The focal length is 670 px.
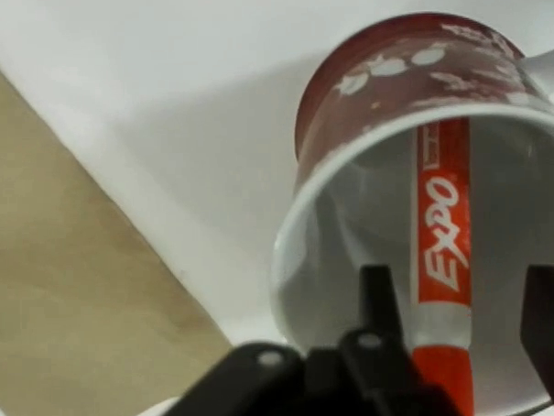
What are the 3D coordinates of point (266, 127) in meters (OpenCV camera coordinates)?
(-0.003, -0.028, 0.239)

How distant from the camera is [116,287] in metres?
0.271

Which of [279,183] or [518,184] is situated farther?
[279,183]

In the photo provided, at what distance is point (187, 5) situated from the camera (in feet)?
0.723

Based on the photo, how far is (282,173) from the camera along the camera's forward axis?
0.247m

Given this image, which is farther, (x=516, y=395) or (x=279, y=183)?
(x=279, y=183)

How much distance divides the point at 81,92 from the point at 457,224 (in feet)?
0.448

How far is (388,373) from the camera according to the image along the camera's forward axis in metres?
0.112

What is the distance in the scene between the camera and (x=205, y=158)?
246 mm

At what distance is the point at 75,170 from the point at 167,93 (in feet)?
0.149

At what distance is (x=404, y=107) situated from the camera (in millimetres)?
147

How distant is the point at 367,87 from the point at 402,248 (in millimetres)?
80

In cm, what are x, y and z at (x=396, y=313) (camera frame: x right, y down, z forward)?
(2.5, 2.2, 13.8)

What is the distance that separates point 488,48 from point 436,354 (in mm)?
95

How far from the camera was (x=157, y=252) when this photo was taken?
26.5 cm

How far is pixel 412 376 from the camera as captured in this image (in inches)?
4.32

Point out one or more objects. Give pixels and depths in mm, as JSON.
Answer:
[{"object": "marker", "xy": [444, 225], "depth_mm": 173}, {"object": "cup", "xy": [417, 78], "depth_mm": 166}]

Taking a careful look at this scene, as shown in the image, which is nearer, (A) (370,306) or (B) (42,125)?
(A) (370,306)
